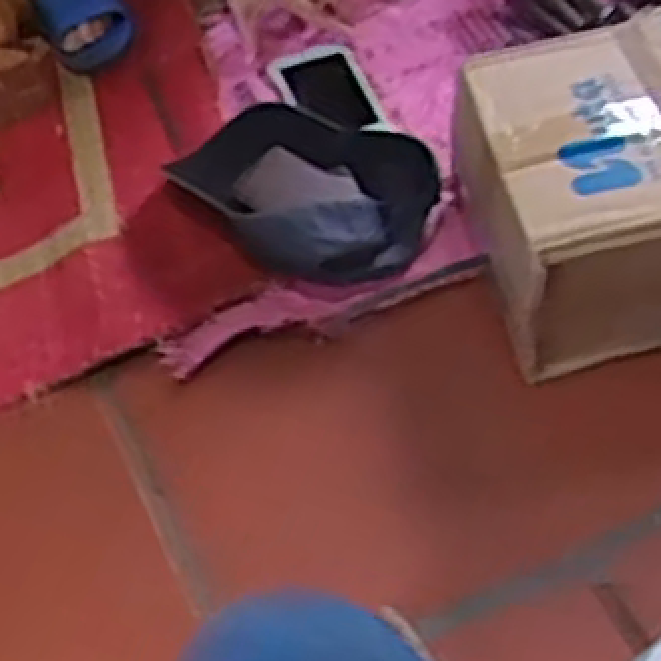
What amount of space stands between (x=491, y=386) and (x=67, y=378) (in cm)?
35.4

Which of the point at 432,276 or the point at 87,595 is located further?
the point at 432,276

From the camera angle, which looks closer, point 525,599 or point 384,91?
point 525,599

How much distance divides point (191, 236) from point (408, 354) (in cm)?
22.8

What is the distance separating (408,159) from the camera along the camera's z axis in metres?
1.044

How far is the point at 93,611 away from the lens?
89.4 centimetres

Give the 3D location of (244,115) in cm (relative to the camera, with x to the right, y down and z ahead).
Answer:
(-8.1, -20.1, 112.5)

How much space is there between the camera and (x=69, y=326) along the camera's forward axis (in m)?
1.020

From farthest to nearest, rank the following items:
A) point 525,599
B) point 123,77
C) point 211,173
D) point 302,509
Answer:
point 123,77
point 211,173
point 302,509
point 525,599

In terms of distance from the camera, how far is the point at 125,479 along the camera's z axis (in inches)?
36.47

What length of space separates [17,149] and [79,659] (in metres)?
0.539

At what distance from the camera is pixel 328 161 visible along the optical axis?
1.084 metres

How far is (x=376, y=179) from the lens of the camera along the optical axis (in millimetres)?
1060

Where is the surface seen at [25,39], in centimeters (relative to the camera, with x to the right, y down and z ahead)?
(-30.9, -29.4, 121.6)

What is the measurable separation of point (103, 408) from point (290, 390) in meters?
0.156

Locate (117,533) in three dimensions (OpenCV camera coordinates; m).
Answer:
(-0.167, 0.159, 0.913)

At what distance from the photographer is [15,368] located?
1.008 m

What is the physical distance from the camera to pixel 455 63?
115.7 centimetres

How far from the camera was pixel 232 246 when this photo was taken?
41.53 inches

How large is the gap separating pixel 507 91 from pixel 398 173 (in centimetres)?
14.3

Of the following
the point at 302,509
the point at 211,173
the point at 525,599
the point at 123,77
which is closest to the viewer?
the point at 525,599

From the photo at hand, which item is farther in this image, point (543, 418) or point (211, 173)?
point (211, 173)

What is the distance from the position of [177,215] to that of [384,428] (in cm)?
27.5
